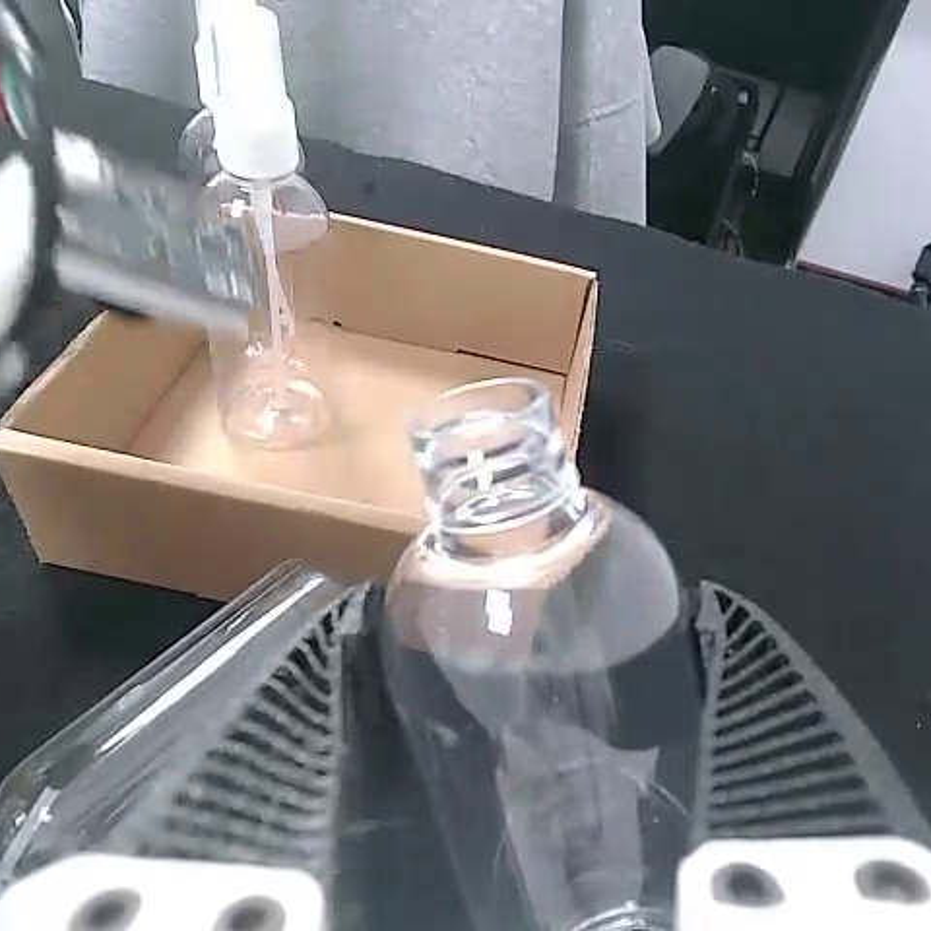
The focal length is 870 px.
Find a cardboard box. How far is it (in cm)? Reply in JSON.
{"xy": [128, 485], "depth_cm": 22.3}
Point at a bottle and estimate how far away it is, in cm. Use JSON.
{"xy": [272, 406], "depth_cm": 29.1}
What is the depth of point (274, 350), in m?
0.278
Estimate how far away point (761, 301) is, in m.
0.407
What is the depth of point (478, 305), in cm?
33.0
